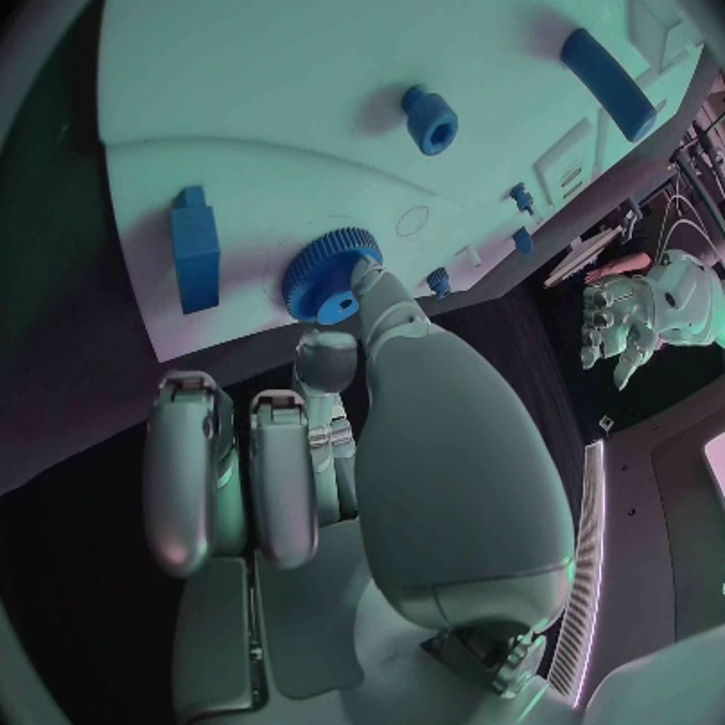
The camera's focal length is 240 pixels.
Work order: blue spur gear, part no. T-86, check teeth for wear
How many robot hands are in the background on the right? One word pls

One

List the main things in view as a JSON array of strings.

["blue gear", "blue rectangular block with a peg end", "blue socket-head bolt", "blue rod", "small blue parts", "white board", "robot gripper fingers", "second robot hand"]

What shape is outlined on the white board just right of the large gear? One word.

Oval

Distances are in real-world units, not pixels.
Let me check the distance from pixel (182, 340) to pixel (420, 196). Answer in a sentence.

Measured point to point, pixel (182, 340) and pixel (420, 196) are 0.145 m apart.

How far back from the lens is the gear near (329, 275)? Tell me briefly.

The depth at the gear near (329, 275) is 0.123 m.

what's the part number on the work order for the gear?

Part no. T-86

